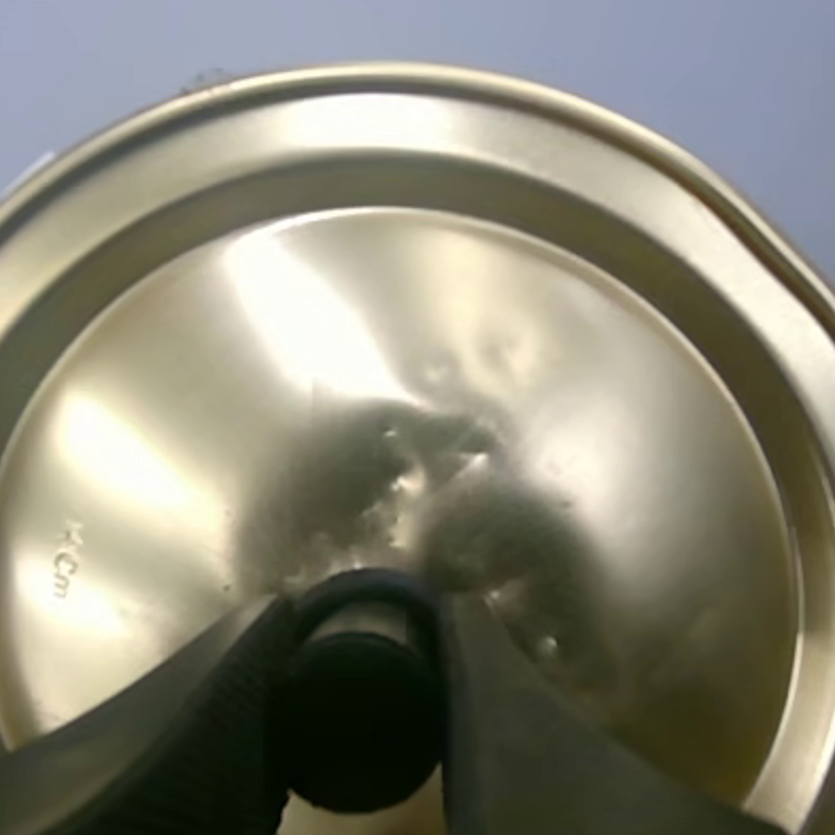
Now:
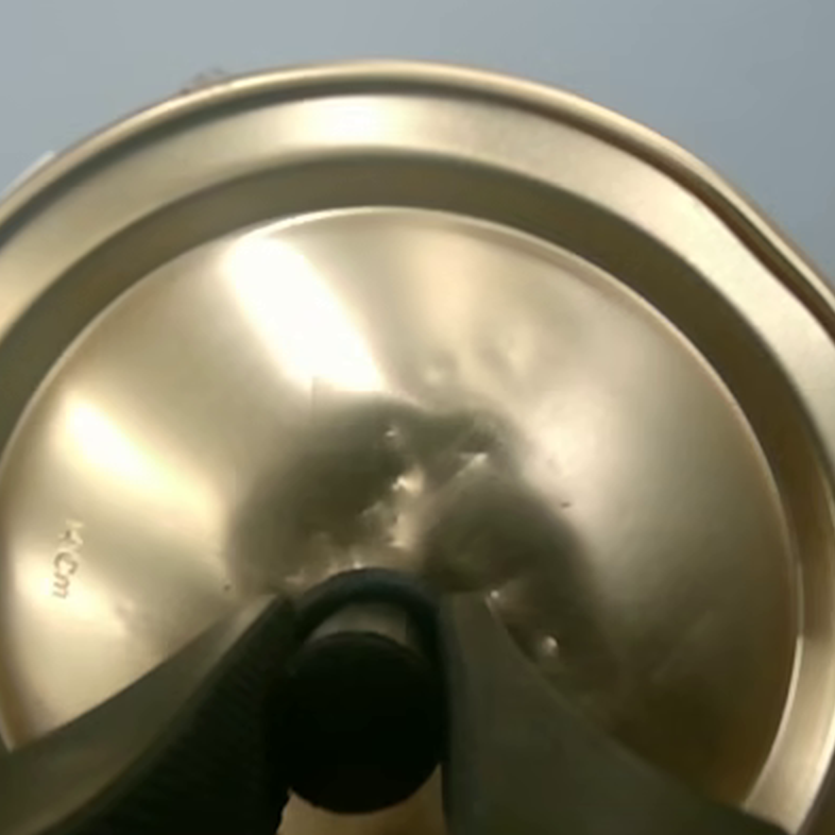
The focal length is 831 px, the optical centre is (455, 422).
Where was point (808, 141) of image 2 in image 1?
[739, 89]
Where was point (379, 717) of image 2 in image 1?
moved
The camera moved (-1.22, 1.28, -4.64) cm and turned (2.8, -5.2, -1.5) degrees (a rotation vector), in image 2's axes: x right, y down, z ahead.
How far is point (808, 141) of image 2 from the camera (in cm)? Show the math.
Same point in image 1: (739, 89)
Lens distortion: small
Without the rotation = (739, 89) rotated by (-2.8, 5.2, 1.5) degrees = (828, 133)
Parallax in x = 828 - 808 = 20 px
Pixels from centre = 828 - 455 = 373 px
Depth = (focal length * move right - pixels from centre * move ahead) / parallax = (831 * (-1.22) - 373 * (-4.64)) / 20 = (-1013.82 - (-1730.72)) / 20 = 716.9 / 20 = 35.8 cm
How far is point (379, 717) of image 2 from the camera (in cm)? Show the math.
Same point in image 1: it moved, so can't triangulate
Depth by eye ~ 10.9 cm
